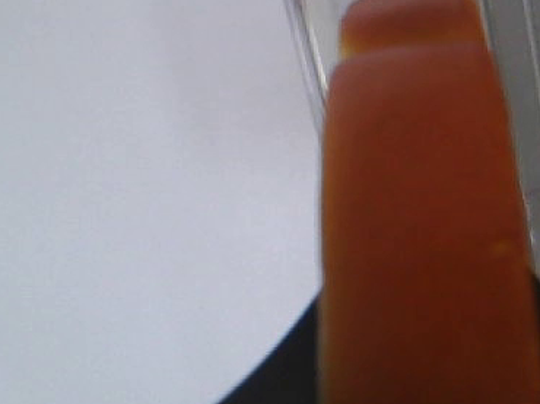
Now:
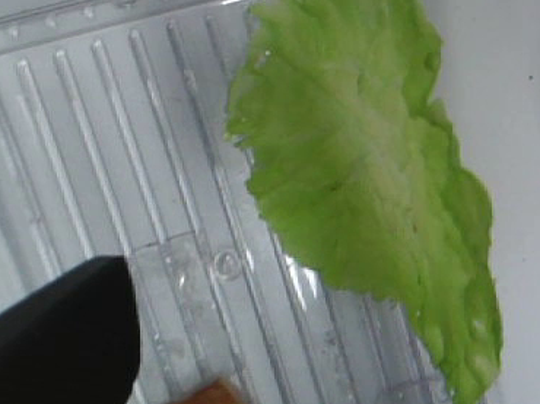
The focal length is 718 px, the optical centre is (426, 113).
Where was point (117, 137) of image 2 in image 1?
[527, 65]
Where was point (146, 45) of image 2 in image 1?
out of view
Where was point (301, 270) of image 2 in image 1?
out of view
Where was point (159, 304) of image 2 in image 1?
out of view
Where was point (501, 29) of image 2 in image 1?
out of view
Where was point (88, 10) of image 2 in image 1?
out of view
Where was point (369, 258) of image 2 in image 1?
out of view
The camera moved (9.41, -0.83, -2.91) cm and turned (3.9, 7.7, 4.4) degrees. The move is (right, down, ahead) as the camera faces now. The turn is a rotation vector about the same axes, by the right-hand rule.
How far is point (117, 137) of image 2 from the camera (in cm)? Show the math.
Same point in image 1: (527, 65)
Lens distortion: small
Corrected for the turn = (527, 65) rotated by (-3.9, -7.7, -4.4) degrees = (428, 110)
Shift in x = 428 - 117 = 311 px
Pixels from centre = 428 - 426 = 2 px
Depth = (focal length · move right - pixels from centre · move ahead) / shift = (718 · 9.41 - 2 · (-2.91)) / 311 = (6756.38 - (-5.82)) / 311 = 6762.2 / 311 = 21.7 cm
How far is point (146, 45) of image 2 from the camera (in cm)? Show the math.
Same point in image 1: out of view, so can't triangulate
Estimated depth ≈ 21.7 cm
